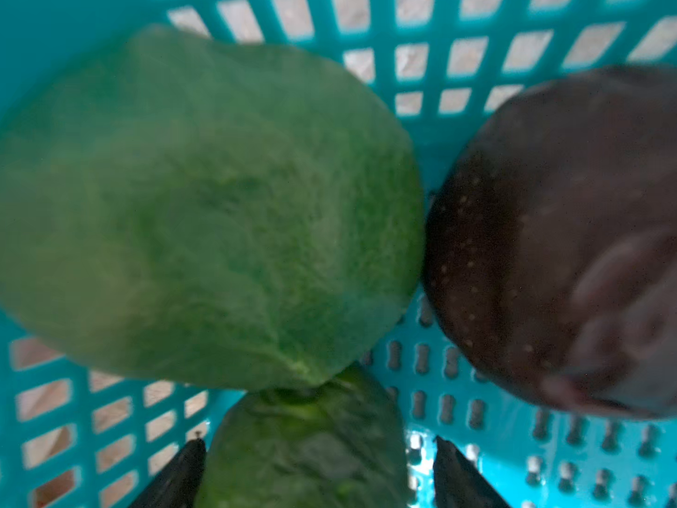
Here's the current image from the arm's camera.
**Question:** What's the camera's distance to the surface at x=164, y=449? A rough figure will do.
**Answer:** 10 centimeters

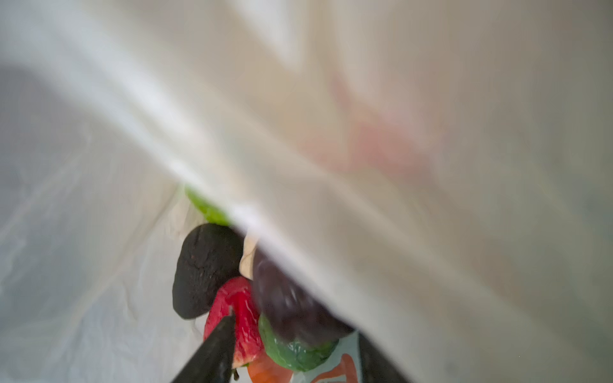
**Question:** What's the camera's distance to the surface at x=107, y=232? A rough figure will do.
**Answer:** 27 centimeters

